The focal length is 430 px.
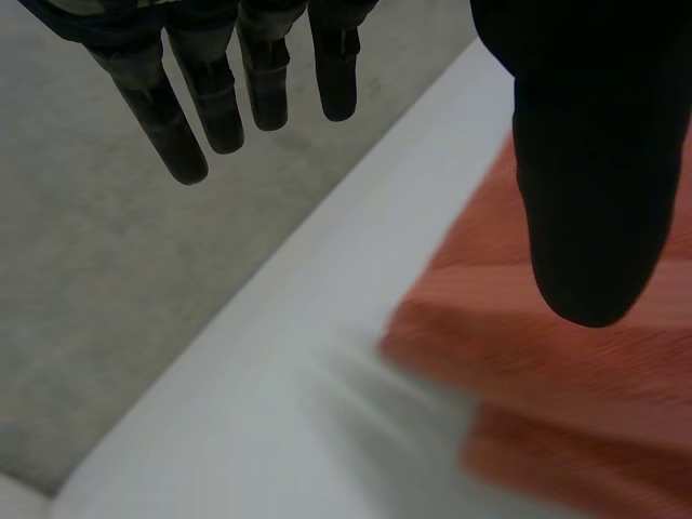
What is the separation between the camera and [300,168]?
0.683 metres

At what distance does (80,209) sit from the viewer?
0.556 m

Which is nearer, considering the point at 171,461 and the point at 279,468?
the point at 279,468

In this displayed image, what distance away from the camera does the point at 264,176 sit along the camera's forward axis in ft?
2.162

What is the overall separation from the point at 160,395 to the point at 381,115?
559mm

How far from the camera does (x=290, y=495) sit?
26.9 centimetres

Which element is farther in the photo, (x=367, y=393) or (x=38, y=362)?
(x=38, y=362)

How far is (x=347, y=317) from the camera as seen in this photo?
0.378m

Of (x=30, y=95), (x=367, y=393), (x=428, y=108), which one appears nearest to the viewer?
(x=367, y=393)

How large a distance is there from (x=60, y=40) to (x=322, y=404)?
56.2cm

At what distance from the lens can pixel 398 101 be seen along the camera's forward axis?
2.460 ft

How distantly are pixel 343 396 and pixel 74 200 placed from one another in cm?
46.7

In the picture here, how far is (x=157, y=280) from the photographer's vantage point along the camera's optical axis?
606 mm

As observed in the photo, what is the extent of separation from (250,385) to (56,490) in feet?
1.262

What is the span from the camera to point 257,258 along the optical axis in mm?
666

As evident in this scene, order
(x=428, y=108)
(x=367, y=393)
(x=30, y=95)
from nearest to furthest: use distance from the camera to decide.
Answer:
(x=367, y=393) → (x=30, y=95) → (x=428, y=108)

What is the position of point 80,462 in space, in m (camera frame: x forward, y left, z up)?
(0.582, 0.369, -0.276)

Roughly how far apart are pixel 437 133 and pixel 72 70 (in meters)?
0.480

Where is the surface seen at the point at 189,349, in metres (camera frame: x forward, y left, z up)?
(0.606, 0.225, -0.124)

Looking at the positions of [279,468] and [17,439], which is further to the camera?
[17,439]

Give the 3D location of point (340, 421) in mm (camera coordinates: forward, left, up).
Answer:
(292, 5, -109)

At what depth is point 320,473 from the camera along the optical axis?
26.9 cm

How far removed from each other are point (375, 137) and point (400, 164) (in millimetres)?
182
